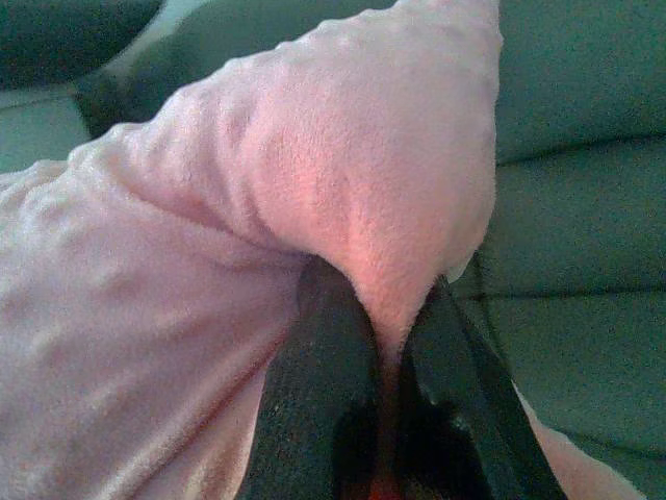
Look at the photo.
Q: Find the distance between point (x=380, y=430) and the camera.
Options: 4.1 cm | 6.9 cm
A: 6.9 cm
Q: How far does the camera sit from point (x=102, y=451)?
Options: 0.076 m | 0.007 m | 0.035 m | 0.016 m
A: 0.076 m
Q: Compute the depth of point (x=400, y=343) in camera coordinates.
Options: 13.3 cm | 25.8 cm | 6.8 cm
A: 6.8 cm
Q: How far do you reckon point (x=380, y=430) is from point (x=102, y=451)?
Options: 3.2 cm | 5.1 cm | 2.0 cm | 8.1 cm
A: 5.1 cm
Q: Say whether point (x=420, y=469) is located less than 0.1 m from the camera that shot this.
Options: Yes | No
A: Yes
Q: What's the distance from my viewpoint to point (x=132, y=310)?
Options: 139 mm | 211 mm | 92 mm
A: 92 mm
